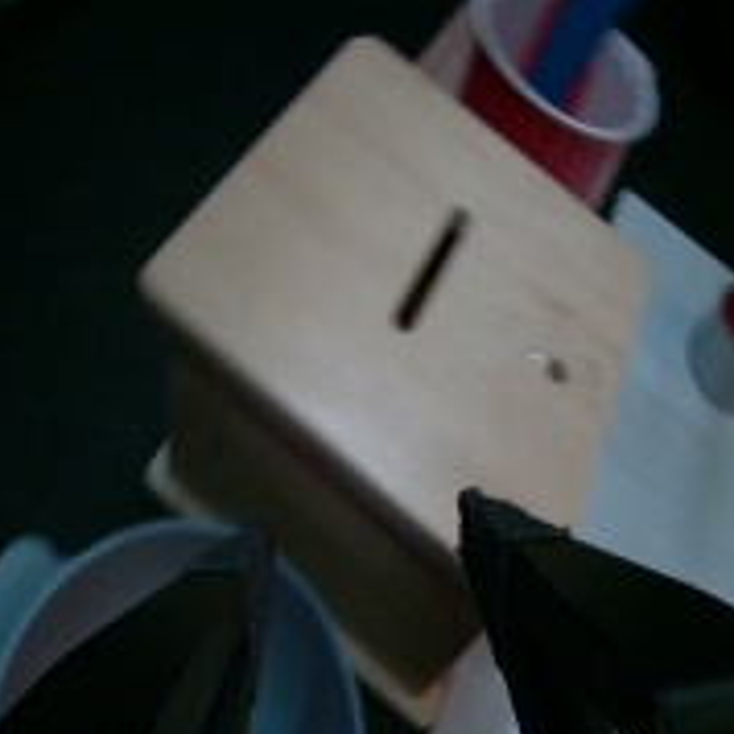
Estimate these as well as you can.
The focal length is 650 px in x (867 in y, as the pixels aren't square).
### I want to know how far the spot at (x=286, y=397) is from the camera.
23.7 cm

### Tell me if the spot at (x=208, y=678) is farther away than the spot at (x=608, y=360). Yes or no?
no

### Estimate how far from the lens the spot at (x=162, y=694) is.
7.7 cm

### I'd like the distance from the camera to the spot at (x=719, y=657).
7.5 cm

